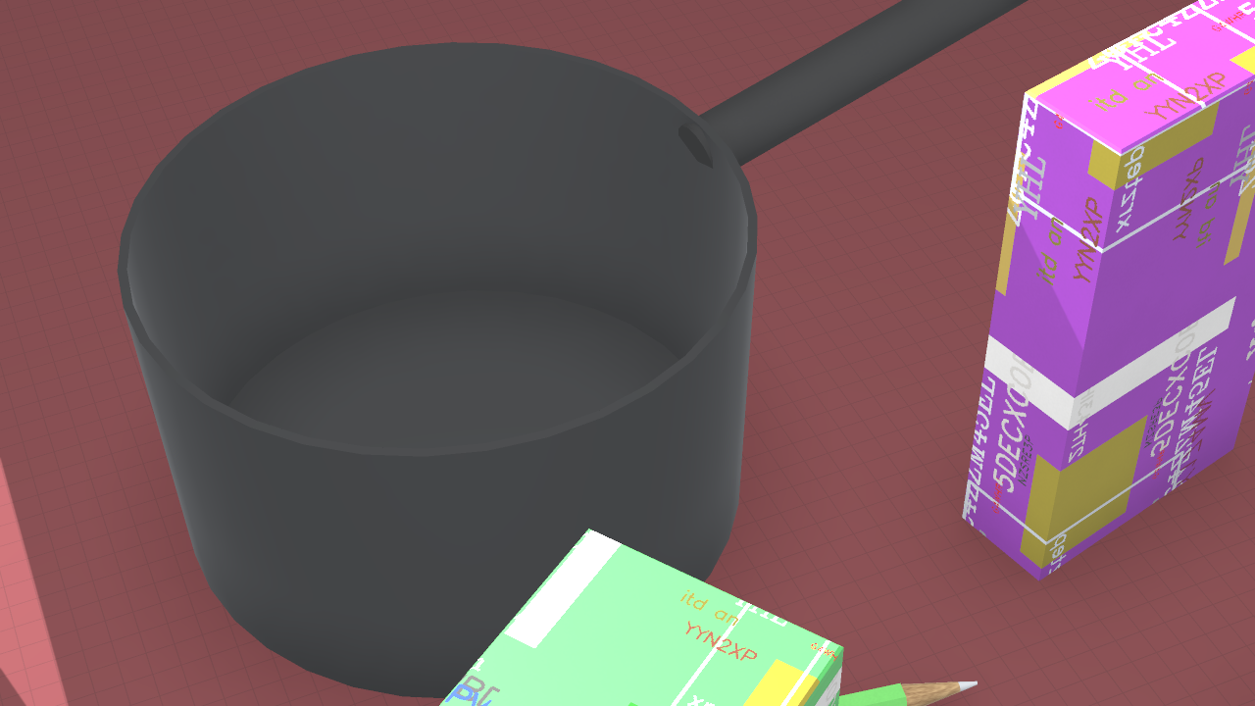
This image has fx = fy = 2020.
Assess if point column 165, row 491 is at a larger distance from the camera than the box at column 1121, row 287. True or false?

true

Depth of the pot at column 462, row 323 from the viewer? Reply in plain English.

The pot at column 462, row 323 sits 76.7 cm from the camera.

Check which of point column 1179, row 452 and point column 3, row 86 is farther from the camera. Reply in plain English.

As for point column 1179, row 452 and point column 3, row 86, the farther away is point column 3, row 86.

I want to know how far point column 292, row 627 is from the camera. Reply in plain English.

Point column 292, row 627 has a depth from the camera of 64.0 cm.

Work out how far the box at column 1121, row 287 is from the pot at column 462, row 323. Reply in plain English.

The Euclidean distance from the box at column 1121, row 287 to the pot at column 462, row 323 measures 27.0 cm.

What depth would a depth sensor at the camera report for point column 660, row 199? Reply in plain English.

Measured from the camera, point column 660, row 199 is 71.3 cm away.

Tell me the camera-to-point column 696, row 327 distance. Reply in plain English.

Relative to the camera, point column 696, row 327 sits at a depth of 72.9 cm.

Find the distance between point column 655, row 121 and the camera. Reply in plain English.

Measured from the camera, point column 655, row 121 is 69.2 cm away.

